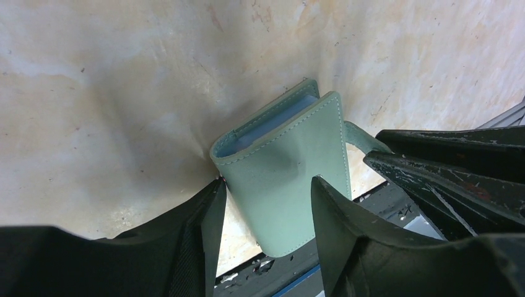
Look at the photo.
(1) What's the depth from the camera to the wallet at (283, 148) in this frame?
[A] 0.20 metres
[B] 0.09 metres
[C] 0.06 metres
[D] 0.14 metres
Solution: [D]
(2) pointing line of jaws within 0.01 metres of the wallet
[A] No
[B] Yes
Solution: [A]
